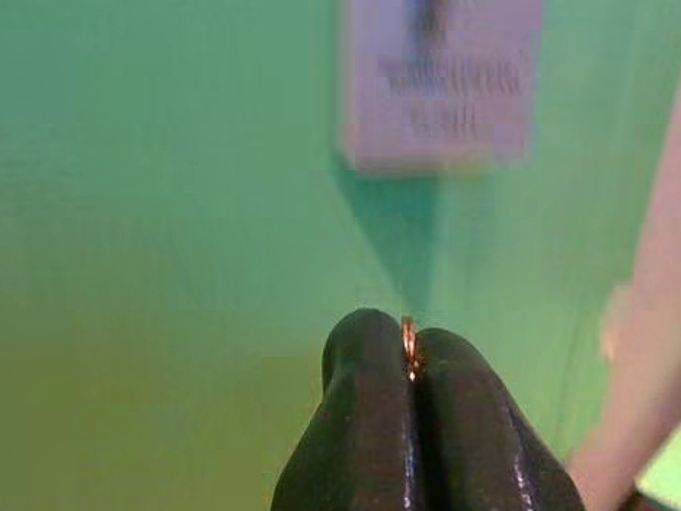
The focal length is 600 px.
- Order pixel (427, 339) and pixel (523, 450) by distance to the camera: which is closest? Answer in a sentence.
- Comparing pixel (427, 339) and pixel (523, 450), the smaller distance from the camera belongs to pixel (523, 450).
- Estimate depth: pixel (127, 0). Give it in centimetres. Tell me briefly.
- The scene depth at pixel (127, 0) is 10 centimeters.
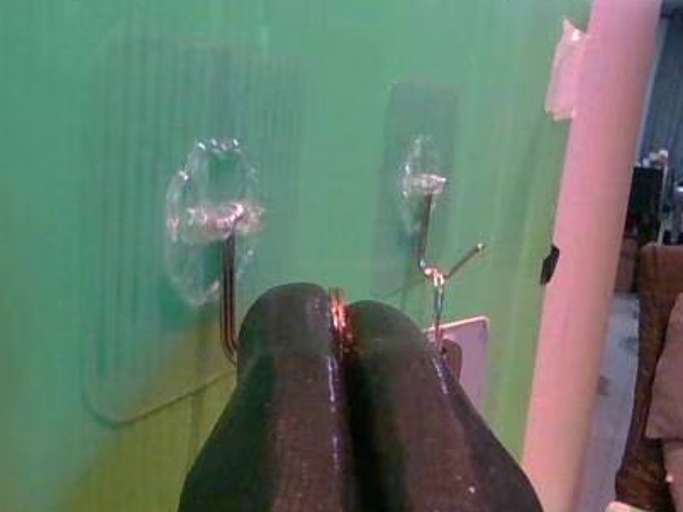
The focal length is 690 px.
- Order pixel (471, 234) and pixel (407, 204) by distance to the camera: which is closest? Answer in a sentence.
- Comparing pixel (471, 234) and pixel (407, 204), the smaller distance from the camera belongs to pixel (407, 204).
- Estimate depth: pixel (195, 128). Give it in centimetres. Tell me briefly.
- The scene depth at pixel (195, 128) is 12 centimeters.
